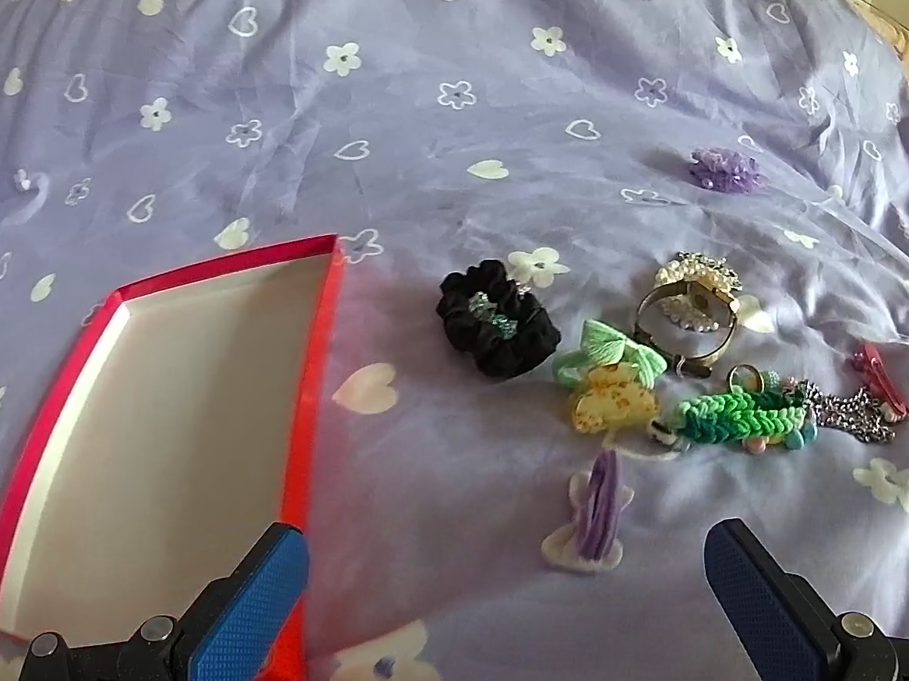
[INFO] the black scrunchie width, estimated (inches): 2
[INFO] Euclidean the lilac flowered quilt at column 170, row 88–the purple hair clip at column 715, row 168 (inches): 25
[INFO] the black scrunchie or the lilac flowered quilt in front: black scrunchie
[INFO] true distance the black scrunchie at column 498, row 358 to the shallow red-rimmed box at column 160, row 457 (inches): 8
